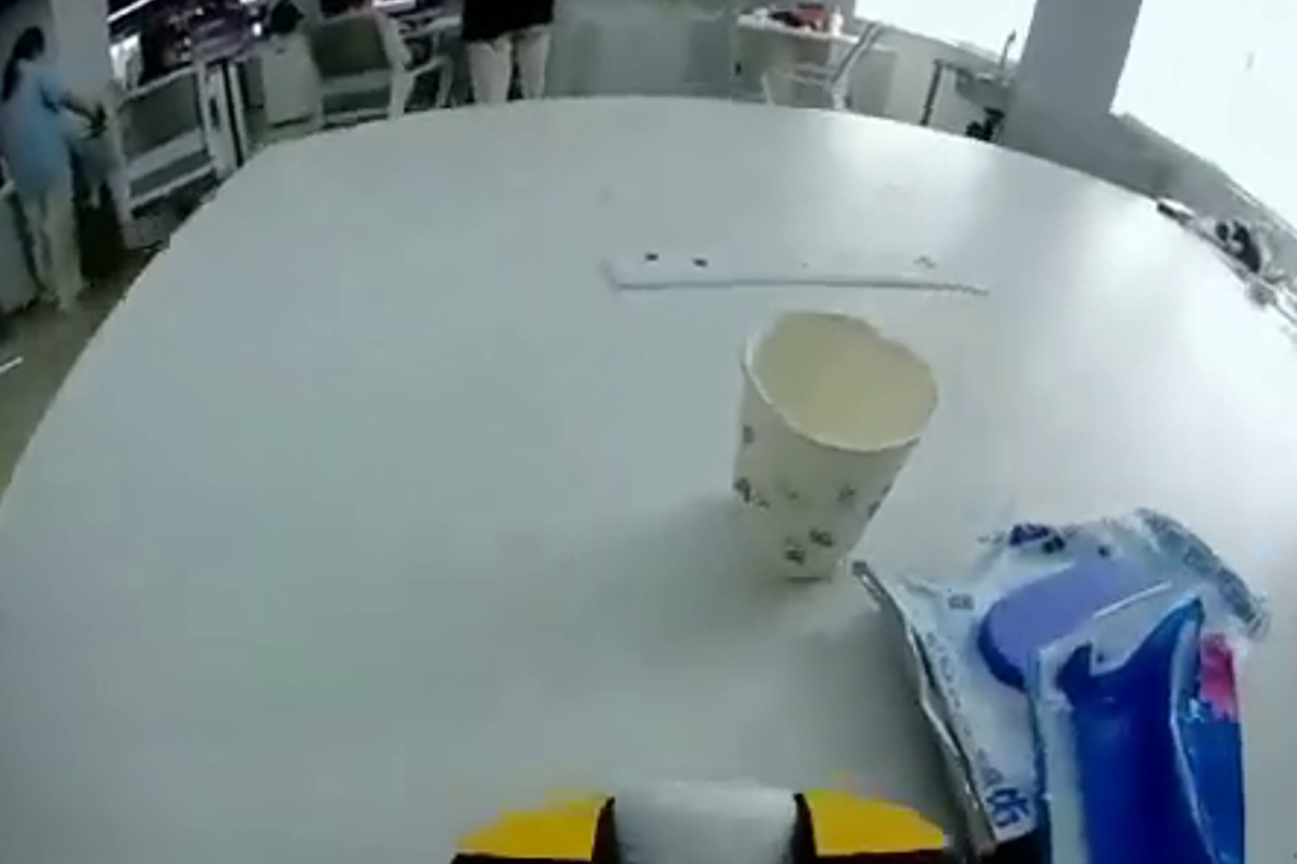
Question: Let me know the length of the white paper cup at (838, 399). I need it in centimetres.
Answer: 9 centimetres

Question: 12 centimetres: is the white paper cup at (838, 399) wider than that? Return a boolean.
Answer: False

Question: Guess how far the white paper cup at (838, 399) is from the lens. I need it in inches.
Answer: 9 inches

